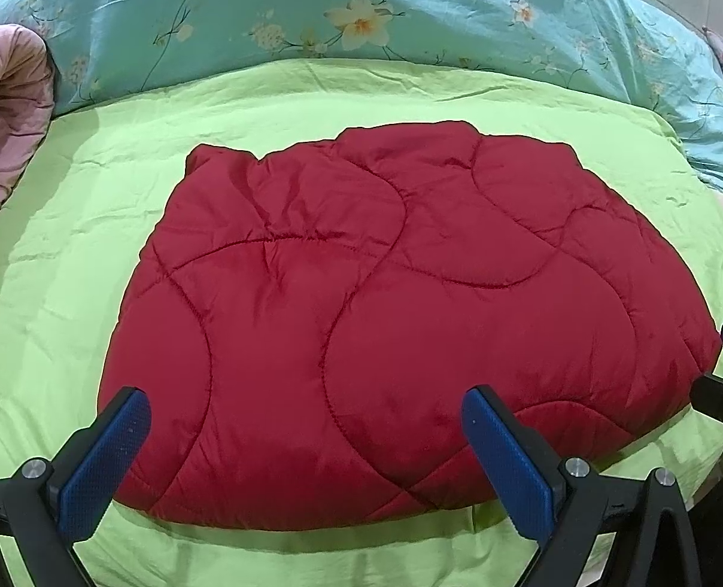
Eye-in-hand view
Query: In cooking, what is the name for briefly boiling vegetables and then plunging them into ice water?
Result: Blanching
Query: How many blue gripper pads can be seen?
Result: Two blue pads
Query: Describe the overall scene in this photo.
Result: A puffy, dark red quilted item lies on a light green sheet. Teal fabric with a flower print runs across the back, and a bit of pink fabric shows at the left edge. Black gripper fingers with blue pads reach in from the bottom.
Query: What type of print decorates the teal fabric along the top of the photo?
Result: Floral
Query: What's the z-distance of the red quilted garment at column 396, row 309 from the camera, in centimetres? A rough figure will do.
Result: about 20 centimeters
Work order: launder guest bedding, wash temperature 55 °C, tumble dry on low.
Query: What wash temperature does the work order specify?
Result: The work order specifies a wash temperature of 55 °C.
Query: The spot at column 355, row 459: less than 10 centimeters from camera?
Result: no
